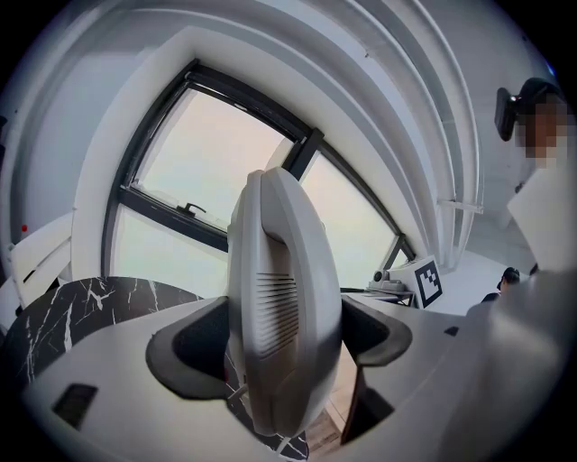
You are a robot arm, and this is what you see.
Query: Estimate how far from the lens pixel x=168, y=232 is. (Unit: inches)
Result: roughly 25.3in
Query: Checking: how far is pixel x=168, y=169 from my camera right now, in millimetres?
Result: roughly 584mm
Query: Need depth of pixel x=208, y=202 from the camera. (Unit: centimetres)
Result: roughly 71.8cm
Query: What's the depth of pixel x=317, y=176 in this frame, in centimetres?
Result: roughly 92.4cm
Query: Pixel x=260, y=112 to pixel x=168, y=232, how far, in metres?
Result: roughly 0.862m
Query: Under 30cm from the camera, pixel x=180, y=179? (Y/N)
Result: N
